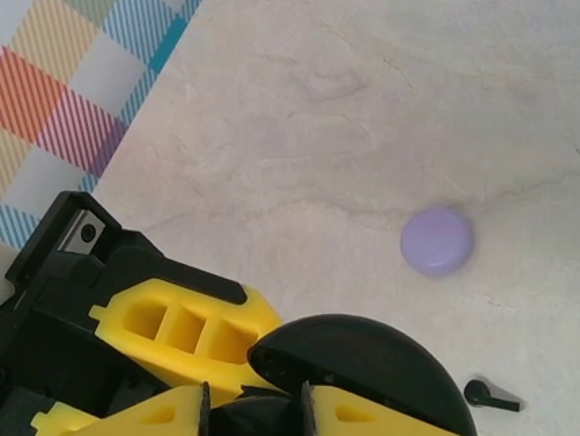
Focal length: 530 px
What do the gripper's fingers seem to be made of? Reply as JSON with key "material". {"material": "plastic"}
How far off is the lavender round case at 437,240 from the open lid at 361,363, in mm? 292 mm
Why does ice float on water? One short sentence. Ice is less dense than liquid water.
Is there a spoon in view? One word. No
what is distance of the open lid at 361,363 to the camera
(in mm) 102 mm
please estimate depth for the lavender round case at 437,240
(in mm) 380 mm
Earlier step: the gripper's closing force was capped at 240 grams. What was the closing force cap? 240 grams
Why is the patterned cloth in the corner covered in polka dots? The cloth isn't polka-dotted; it has a multicoloured checked pattern.
